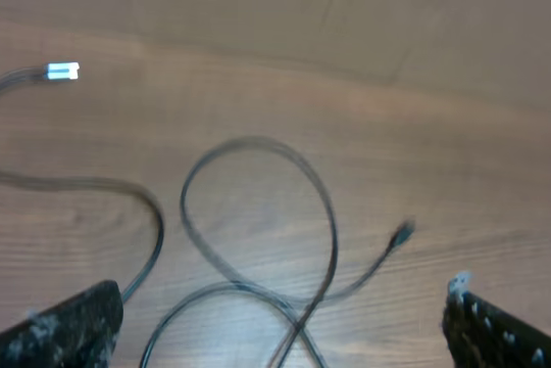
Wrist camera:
Q1. What move do the gripper fingers need, in their own frame, to reach the white-tipped plug at pixel (60, 71), in centimetres? Count right and down and forward as positive.
A1. -25.9, -2.4, 32.1

